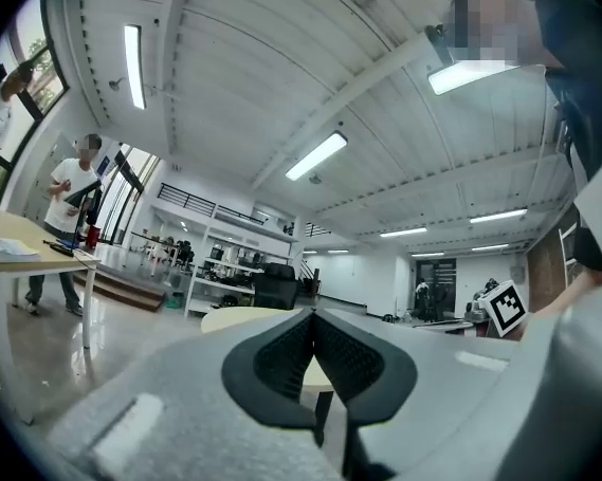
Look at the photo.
[INFO] the surface at <201, 151> depth value: 8.6 feet
[INFO] lens-to-surface at <339, 289> distance: 18.0 feet
[INFO] distance the surface at <411, 224> to the surface at <201, 151>: 17.5 feet
[INFO] camera range to the surface at <411, 224>: 12.6 feet
[INFO] the surface at <323, 210> depth (from camera): 13.9 feet
